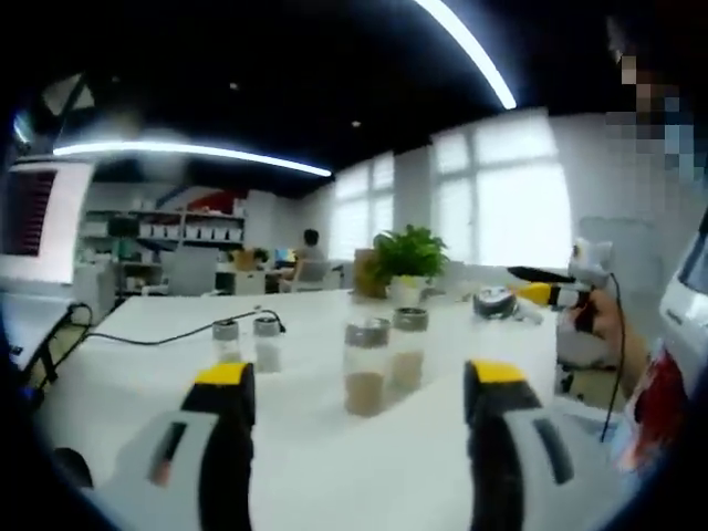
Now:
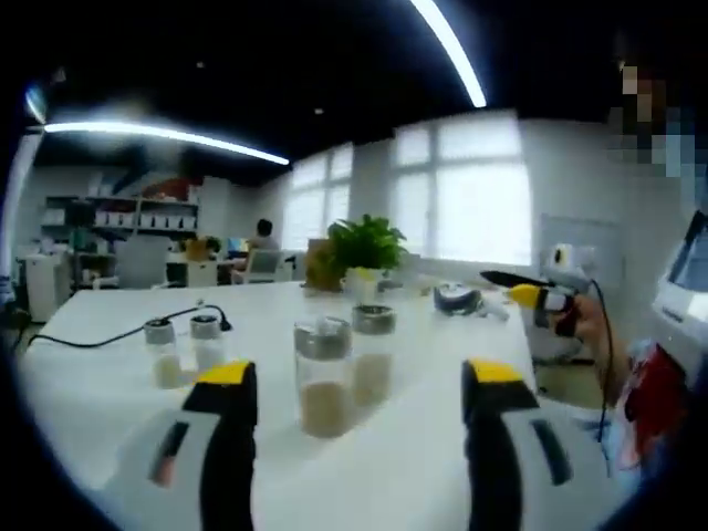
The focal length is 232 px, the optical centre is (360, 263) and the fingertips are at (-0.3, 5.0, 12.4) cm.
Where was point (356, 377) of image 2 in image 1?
[394, 370]
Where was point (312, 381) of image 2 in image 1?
[357, 370]
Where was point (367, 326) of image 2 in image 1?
[406, 324]
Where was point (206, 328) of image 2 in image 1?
[268, 327]
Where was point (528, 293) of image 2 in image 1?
[540, 291]
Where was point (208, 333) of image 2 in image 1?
[270, 332]
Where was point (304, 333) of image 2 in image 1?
[355, 328]
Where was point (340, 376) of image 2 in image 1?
[380, 364]
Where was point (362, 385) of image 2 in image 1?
[398, 376]
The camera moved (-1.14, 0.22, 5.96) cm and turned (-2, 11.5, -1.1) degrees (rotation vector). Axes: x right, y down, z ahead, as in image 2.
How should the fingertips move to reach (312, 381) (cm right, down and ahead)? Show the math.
Match in image 1: (357, 370)
Lens distortion: too large to triangulate
Estimated depth ≈ 19.2 cm
Right of the camera ≈ -4.5 cm
Down from the camera ≈ 11.0 cm
From the fingertips = (right, down, depth) - fingertips = (-4.5, 11.0, 19.2) - (-0.3, 5.0, 12.4) = (-4.2, 6.0, 6.8) cm
Between the fingers? no
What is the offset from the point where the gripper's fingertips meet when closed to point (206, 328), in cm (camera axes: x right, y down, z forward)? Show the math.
Match in image 1: (268, 327)
Lens distortion: too large to triangulate
Estimated depth ≈ 25.5 cm
Right of the camera ≈ -21.0 cm
Down from the camera ≈ 8.8 cm
From the fingertips = (right, down, depth) - fingertips = (-21.0, 8.8, 25.5) - (-0.3, 5.0, 12.4) = (-20.7, 3.8, 13.1) cm
Between the fingers? no
